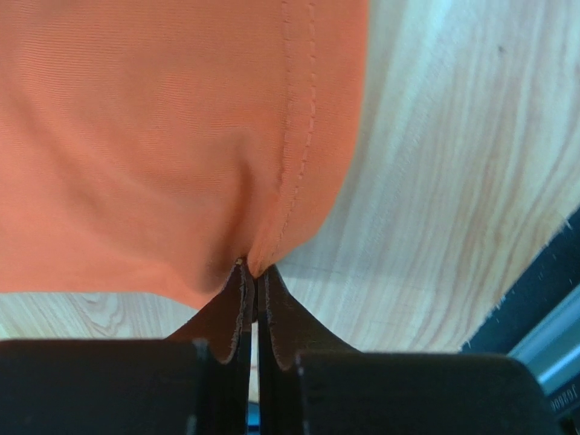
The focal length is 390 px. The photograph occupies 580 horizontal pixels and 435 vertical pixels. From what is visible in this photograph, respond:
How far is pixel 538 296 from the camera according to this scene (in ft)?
0.568

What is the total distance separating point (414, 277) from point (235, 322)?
8.3cm

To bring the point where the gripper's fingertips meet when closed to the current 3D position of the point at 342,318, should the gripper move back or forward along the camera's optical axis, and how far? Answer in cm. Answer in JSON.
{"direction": "forward", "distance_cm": 1.9}

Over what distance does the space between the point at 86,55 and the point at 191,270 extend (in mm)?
82

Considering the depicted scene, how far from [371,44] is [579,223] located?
0.107 metres

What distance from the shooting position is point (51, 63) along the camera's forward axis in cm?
10.3

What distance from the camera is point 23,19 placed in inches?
3.82

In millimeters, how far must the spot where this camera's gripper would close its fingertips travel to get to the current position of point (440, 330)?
81

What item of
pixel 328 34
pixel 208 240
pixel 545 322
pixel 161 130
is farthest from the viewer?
pixel 545 322

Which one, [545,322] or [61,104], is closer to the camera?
[61,104]

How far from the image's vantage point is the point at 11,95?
0.111 metres

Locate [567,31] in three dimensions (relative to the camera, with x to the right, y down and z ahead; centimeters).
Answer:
(5.9, -4.0, 8.9)

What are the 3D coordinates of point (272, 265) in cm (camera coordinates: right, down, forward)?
(-0.6, 1.6, 13.3)

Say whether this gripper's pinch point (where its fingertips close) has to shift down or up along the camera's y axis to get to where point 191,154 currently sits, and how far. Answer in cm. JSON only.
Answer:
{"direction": "up", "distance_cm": 3.9}

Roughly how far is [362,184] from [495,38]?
0.049 meters

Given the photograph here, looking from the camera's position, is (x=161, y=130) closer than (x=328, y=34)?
No

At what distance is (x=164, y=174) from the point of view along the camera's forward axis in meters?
0.123

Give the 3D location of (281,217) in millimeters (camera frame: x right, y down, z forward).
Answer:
(-3, 0, 126)

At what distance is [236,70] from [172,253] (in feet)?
0.246

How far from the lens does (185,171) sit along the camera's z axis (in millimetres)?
121

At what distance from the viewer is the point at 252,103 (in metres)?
0.106

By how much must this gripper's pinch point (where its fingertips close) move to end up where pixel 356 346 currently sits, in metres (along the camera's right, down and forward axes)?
(0.043, 0.038, 0.032)

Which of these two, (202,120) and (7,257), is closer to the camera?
(202,120)

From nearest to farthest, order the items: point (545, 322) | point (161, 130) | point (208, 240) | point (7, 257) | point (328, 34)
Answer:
point (328, 34)
point (161, 130)
point (208, 240)
point (7, 257)
point (545, 322)

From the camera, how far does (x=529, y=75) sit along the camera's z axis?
95 millimetres

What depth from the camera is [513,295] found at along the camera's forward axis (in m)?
0.174
